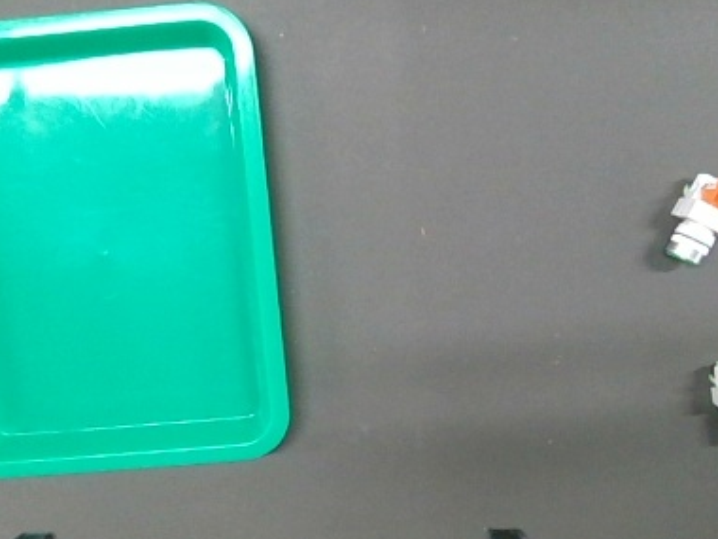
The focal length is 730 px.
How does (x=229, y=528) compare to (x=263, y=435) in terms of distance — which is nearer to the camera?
(x=263, y=435)

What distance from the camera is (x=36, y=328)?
0.557 meters

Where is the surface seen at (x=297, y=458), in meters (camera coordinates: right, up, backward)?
(-0.050, -0.152, -0.580)

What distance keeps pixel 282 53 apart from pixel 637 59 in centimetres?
25.8

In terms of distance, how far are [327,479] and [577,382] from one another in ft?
0.696

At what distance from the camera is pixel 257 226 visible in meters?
0.526

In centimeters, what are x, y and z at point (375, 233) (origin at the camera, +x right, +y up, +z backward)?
(1.2, 2.7, -55.8)

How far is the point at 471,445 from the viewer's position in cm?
58.4

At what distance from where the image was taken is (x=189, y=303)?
1.831 feet

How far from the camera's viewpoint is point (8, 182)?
54.1 cm

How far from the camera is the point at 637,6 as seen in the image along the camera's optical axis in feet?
1.780

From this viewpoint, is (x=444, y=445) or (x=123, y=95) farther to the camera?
(x=444, y=445)

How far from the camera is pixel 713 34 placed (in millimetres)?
547

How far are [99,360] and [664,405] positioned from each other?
0.447m

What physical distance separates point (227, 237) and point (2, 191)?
0.174 meters

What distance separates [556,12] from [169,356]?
38.4 cm

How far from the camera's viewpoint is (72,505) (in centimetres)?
57.9

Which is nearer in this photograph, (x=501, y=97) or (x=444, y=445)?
(x=501, y=97)

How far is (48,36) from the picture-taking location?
0.511 m

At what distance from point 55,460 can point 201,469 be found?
0.112 metres

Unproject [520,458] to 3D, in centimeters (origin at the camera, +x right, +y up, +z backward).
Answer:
(12.9, -15.2, -58.7)
